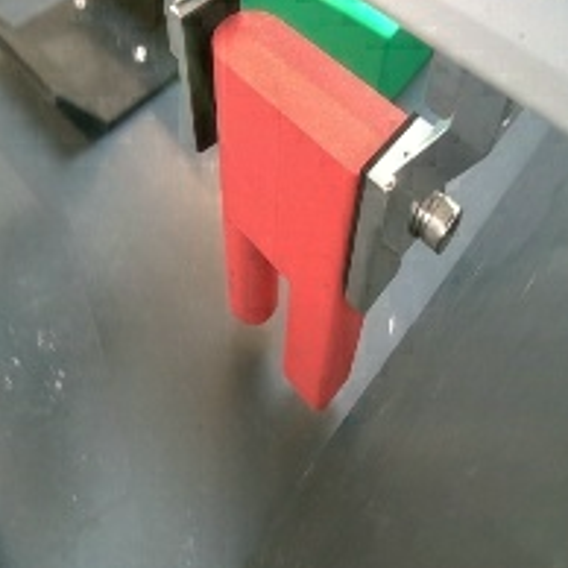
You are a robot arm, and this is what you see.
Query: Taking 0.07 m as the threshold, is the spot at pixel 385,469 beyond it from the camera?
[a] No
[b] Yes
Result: [b] Yes
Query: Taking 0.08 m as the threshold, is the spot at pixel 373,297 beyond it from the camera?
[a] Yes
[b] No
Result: [a] Yes
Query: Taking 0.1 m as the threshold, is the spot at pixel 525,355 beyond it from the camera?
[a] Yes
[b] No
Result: [a] Yes
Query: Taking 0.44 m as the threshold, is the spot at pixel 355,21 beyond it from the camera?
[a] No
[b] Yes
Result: [a] No
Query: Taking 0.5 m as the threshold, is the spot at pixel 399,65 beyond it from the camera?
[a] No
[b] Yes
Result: [a] No
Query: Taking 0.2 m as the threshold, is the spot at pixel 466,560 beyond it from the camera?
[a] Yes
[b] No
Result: [b] No
